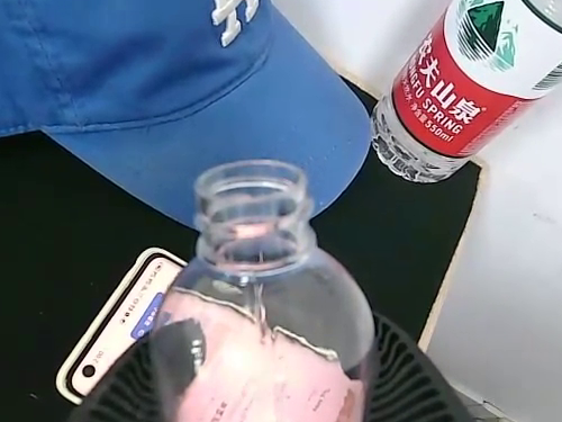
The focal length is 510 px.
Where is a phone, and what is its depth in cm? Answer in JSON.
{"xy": [120, 330], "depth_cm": 22.0}
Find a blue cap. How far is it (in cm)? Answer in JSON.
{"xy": [138, 71], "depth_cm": 20.1}
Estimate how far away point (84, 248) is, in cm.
22.8
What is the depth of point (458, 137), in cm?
27.1
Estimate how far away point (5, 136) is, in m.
0.219
